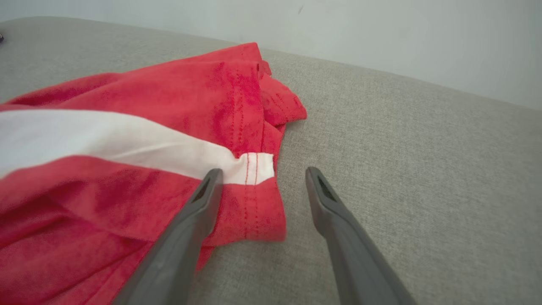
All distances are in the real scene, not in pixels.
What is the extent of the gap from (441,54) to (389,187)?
37.0 cm

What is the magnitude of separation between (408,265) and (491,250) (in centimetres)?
5.0

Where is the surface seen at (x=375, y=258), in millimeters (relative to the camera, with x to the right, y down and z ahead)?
(32, 28, 63)

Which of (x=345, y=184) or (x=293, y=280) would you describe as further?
(x=345, y=184)

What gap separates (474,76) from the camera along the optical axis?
346 millimetres

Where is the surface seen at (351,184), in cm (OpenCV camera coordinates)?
(4.9, 1.0, 12.7)

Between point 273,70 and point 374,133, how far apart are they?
0.413 ft

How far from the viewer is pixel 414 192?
125mm

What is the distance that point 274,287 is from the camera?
0.096 metres

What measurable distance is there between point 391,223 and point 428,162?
0.060m

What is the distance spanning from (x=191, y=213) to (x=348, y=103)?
0.527 ft

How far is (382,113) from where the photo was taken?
0.173 m

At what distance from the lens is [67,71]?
217 millimetres

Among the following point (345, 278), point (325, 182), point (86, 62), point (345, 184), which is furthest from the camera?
point (86, 62)

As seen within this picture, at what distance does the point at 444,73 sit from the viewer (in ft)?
1.177

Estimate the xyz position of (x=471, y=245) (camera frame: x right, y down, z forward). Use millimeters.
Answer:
(107, 41, 106)

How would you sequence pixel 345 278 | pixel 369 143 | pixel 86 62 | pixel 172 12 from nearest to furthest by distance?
pixel 345 278
pixel 369 143
pixel 86 62
pixel 172 12

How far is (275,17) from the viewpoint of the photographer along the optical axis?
0.384 metres

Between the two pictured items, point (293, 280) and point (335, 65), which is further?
point (335, 65)

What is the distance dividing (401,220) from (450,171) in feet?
0.190

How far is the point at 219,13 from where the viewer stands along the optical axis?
40.9 centimetres

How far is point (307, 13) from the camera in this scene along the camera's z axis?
36.3 cm

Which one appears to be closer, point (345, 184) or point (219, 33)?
point (345, 184)
